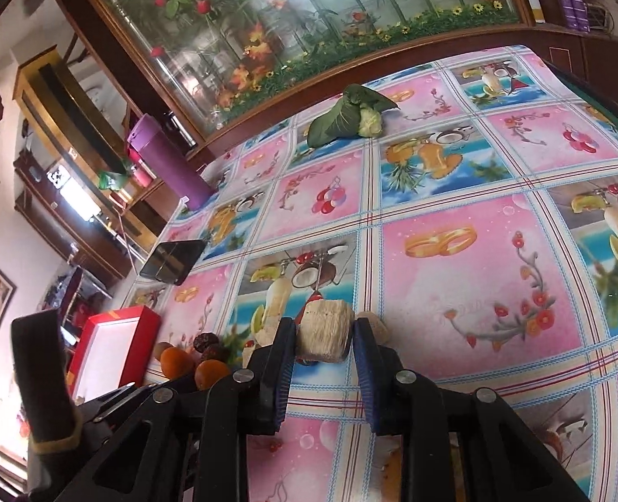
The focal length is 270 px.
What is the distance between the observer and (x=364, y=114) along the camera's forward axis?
0.304 meters

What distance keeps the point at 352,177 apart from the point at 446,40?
0.984m

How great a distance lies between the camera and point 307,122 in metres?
0.441

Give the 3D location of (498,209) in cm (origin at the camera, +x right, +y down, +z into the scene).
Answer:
(13.9, -3.2, 16.1)

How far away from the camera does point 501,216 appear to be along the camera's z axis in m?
0.156

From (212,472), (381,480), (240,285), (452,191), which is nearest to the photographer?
(212,472)

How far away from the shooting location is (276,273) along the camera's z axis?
24.2 centimetres

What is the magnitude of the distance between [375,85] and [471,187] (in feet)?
0.993

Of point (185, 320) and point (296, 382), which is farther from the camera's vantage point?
point (185, 320)

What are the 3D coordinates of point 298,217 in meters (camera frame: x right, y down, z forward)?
(-0.011, -0.035, 0.285)

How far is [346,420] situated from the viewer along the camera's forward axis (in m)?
0.129

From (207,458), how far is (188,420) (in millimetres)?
23

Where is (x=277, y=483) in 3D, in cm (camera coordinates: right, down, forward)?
(-2.1, 14.0, 11.6)

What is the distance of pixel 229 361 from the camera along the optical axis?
20.2 cm

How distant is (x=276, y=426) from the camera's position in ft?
0.216

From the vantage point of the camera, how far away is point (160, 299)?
344 millimetres

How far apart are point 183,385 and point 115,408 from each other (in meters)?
0.063

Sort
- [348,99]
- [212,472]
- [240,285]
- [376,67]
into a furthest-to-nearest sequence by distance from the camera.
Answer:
[376,67] → [348,99] → [240,285] → [212,472]

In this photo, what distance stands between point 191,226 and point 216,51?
1.098 metres

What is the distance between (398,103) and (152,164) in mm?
445

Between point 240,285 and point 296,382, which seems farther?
point 240,285

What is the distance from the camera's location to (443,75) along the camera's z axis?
310 mm

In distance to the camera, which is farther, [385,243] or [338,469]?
[385,243]
